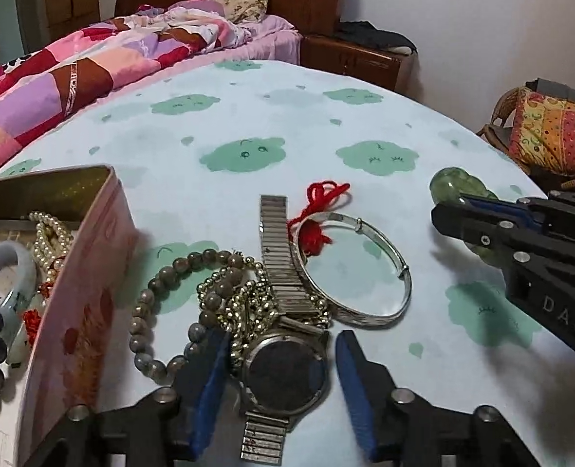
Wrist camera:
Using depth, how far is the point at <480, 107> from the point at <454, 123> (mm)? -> Roughly 1582 millimetres
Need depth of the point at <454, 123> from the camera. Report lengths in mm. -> Roughly 297 millimetres
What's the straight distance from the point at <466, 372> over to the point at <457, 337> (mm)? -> Roughly 20 millimetres
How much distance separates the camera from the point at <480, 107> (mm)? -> Roughly 1392 millimetres
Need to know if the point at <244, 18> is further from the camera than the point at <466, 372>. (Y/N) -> Y
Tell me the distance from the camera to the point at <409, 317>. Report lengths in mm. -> Roughly 137 millimetres
